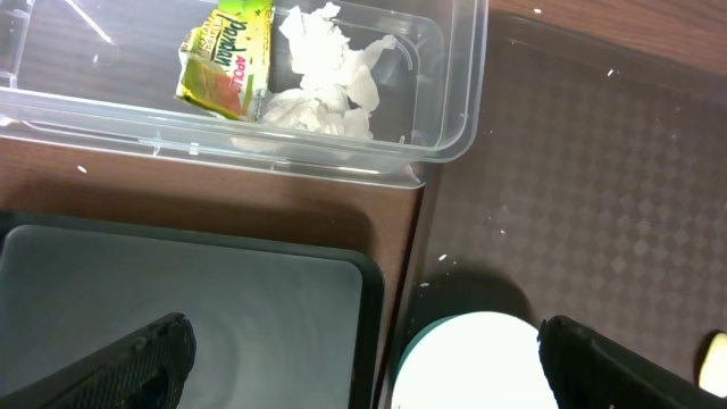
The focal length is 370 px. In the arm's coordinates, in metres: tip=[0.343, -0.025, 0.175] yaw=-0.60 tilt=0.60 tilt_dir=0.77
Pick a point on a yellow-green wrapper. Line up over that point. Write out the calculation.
Yellow-green wrapper: at (225, 46)
Spot straight below the gripper: (331, 281)
Error right in the picture ≈ -0.079 m
Error up in the picture ≈ 0.164 m
Picture right, in the arm's axes = (cos(yaw), sin(yaw)) = (cos(-0.60), sin(-0.60)) = (0.825, -0.565)
Picture up, in the arm's axes = (-sin(yaw), cos(yaw)) = (0.565, 0.825)
Move = error right × picture right + error up × picture up = -0.079 × (0.825, -0.565) + 0.164 × (0.565, 0.825) = (0.027, 0.180) m
Goal = tip + move = (0.343, -0.025) + (0.027, 0.180) = (0.370, 0.155) m
Distance to move = √(0.027² + 0.180²) = 0.182 m
Lined up already (within 0.02 m)? 0.182 ≥ 0.02, so no
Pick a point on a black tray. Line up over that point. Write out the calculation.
Black tray: at (11, 219)
Spot straight below the gripper: (331, 281)
Error right in the picture ≈ -0.218 m
Error up in the picture ≈ 0.041 m
Picture right, in the arm's axes = (cos(yaw), sin(yaw)) = (cos(-0.60), sin(-0.60)) = (0.825, -0.565)
Picture up, in the arm's axes = (-sin(yaw), cos(yaw)) = (0.565, 0.825)
Move = error right × picture right + error up × picture up = -0.218 × (0.825, -0.565) + 0.041 × (0.565, 0.825) = (-0.157, 0.157) m
Goal = tip + move = (0.343, -0.025) + (-0.157, 0.157) = (0.186, 0.132) m
Distance to move = √((-0.157)² + 0.157²) = 0.222 m
Lined up already (within 0.02 m)? 0.222 ≥ 0.02, so no
